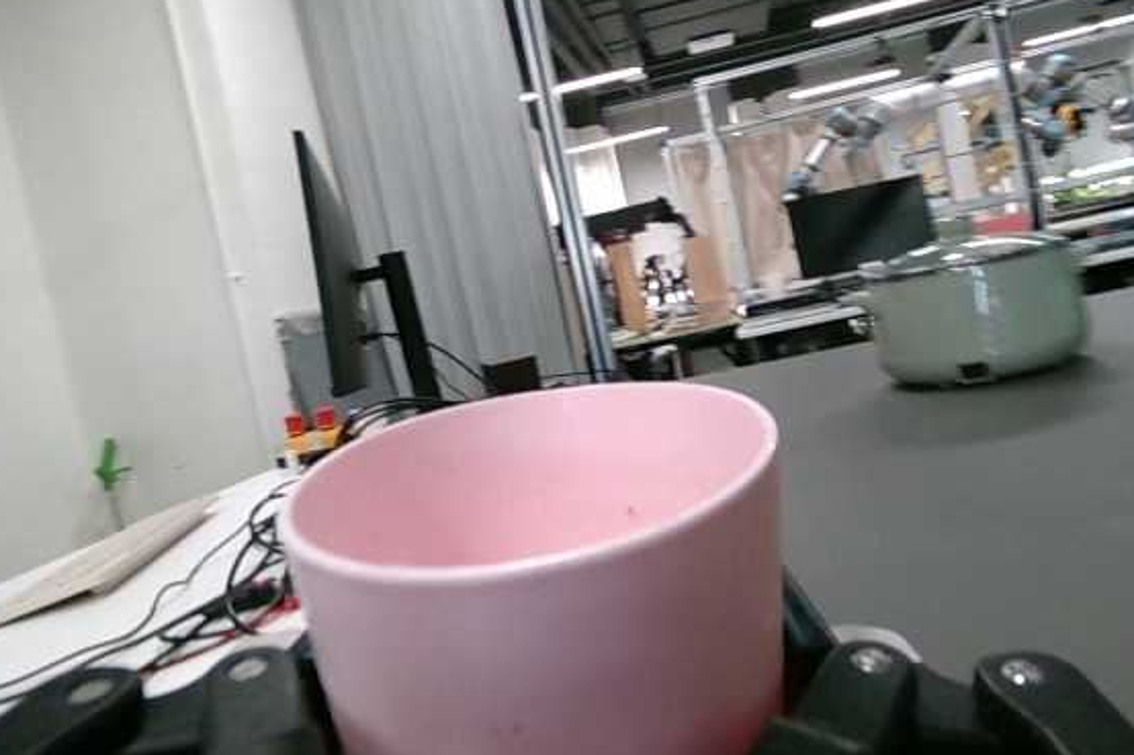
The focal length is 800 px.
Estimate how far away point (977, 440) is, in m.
0.679
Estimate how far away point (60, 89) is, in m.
2.431
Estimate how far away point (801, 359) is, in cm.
148.4
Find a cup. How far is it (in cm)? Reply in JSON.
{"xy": [537, 590], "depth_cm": 8.1}
